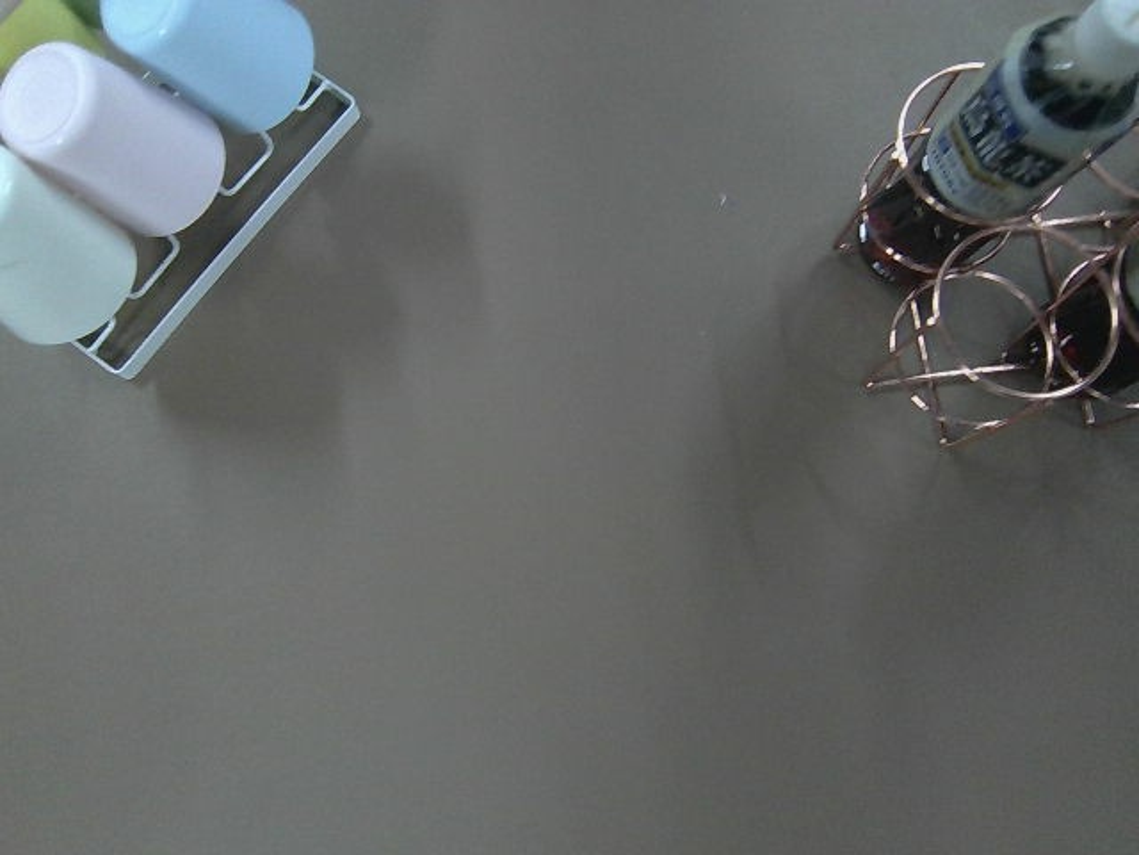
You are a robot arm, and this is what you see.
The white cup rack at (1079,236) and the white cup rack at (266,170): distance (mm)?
Approximately 517 millimeters
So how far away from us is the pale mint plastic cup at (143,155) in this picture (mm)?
Approximately 406 millimeters
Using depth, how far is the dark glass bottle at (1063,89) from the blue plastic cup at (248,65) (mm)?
Approximately 381 millimeters
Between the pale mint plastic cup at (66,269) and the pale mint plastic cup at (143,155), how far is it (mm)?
Approximately 67 millimeters
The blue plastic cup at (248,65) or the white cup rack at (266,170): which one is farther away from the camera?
The white cup rack
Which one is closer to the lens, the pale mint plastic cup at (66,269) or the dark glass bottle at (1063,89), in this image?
The dark glass bottle
